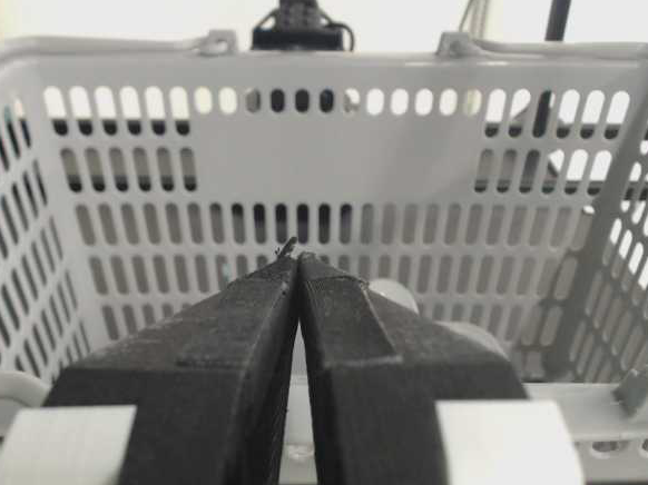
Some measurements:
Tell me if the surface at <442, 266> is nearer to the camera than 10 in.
No.

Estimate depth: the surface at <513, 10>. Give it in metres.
~1.250 m.

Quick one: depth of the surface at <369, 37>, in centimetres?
~124.3 cm.

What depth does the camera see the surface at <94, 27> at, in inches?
~47.8 in.

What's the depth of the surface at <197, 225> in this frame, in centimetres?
~55.2 cm.

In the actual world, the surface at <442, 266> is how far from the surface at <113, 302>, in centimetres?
~26.8 cm.

